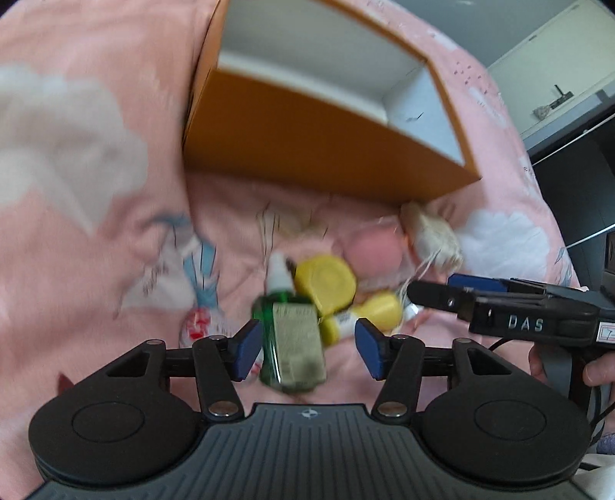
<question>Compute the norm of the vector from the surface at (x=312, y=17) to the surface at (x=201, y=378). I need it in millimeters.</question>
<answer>approx 382 millimeters</answer>
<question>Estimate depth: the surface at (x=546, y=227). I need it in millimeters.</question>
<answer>It's roughly 311 millimeters from the lens.</answer>
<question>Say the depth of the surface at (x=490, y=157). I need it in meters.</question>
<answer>Looks like 0.326 meters.</answer>
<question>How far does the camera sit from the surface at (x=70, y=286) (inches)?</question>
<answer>The surface at (x=70, y=286) sits about 3.7 inches away.</answer>
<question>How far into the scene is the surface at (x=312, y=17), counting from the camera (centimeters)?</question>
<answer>Looks like 26.3 centimeters.</answer>
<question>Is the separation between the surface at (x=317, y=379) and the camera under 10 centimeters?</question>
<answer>No.</answer>
